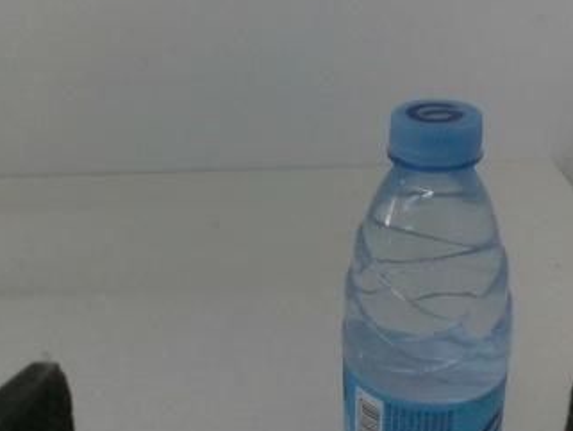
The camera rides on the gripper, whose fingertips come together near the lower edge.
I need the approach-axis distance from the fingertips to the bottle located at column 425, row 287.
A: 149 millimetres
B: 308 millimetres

A

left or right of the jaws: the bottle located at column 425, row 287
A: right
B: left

A

